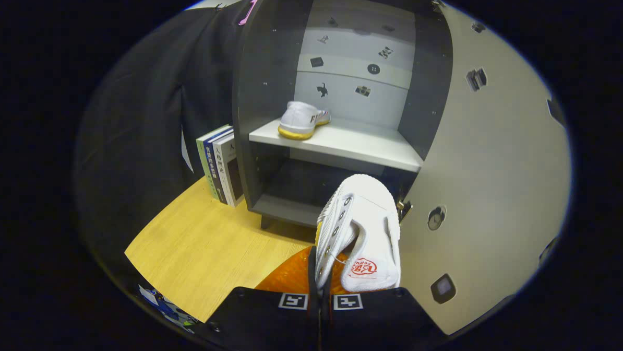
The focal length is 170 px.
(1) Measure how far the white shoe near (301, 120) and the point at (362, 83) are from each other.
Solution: It's about 11.4 inches.
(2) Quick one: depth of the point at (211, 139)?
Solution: Its depth is about 16.3 inches.
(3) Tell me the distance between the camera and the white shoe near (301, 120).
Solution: 11.0 inches, roughly.
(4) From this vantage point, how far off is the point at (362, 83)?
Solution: Close to 16.3 inches.
